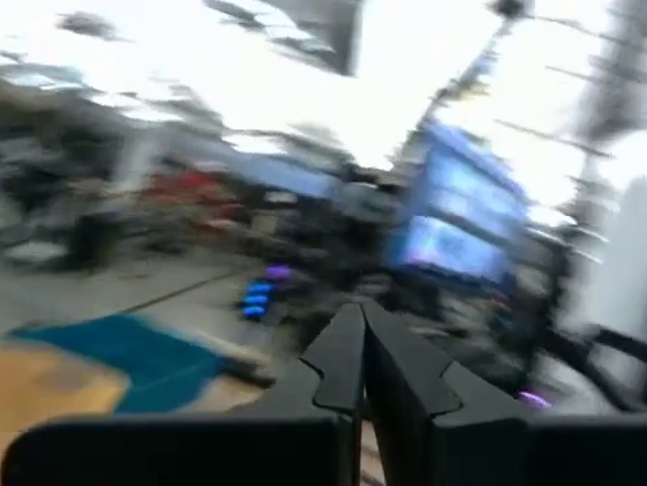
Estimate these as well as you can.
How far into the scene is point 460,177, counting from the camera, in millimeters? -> Roughly 788 millimeters.
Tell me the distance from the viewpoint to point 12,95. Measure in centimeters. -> Roughly 389.5 centimeters.
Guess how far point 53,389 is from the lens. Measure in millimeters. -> Roughly 428 millimeters.
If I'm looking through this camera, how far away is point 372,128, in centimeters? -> Roughly 375.0 centimeters.
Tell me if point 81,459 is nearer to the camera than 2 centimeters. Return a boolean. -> False
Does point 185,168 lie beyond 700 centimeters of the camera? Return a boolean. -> False
